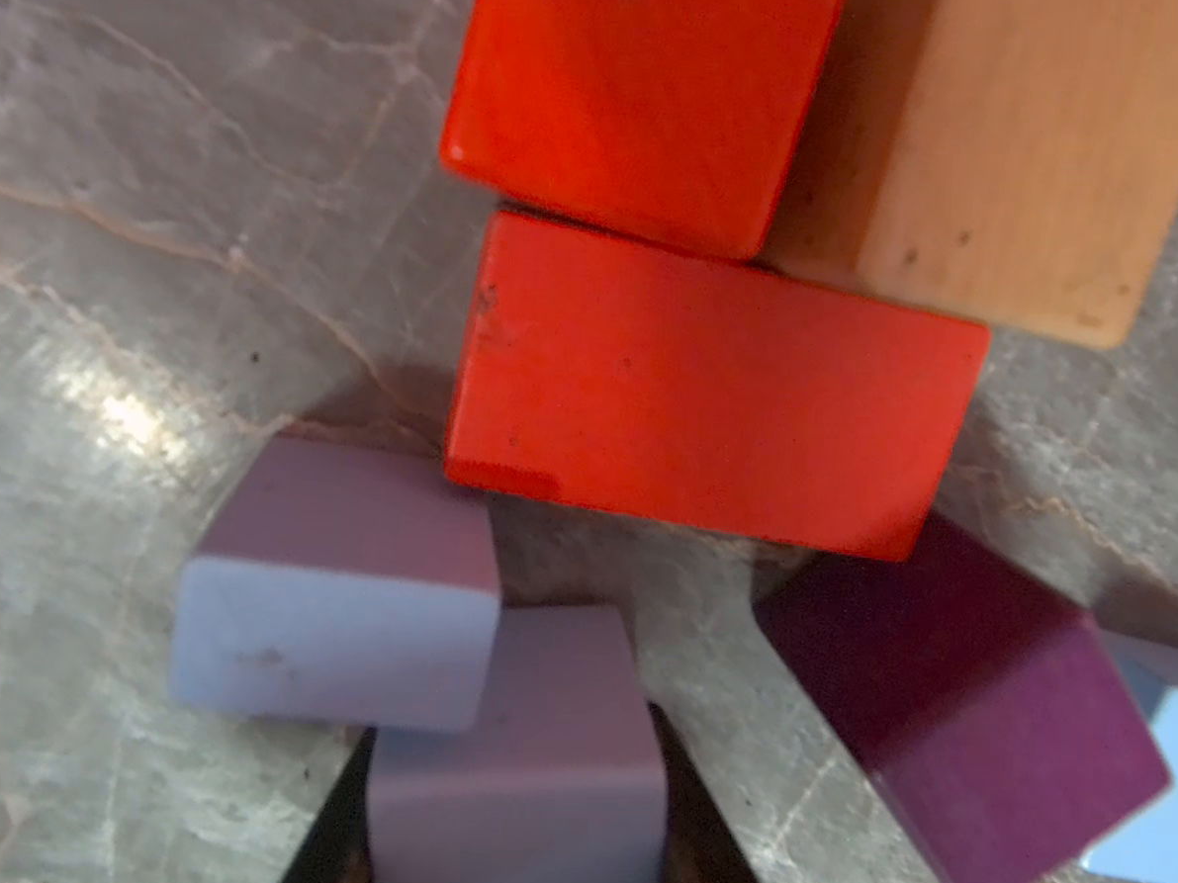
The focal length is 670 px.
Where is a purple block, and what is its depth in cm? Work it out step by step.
Location: (954, 670)
Opposite edges: (863, 768), (1084, 611)
Span in pixels = √((1084 - 863)² + (768 - 611)²) = 271 px
Actual span ≈ 2.8 cm
Distance = focal length · actual span / span in pixels = 670 · 2.8 / 271 = 6.9 cm
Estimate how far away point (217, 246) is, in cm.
8.1
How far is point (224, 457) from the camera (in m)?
0.087
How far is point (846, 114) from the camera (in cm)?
6.4
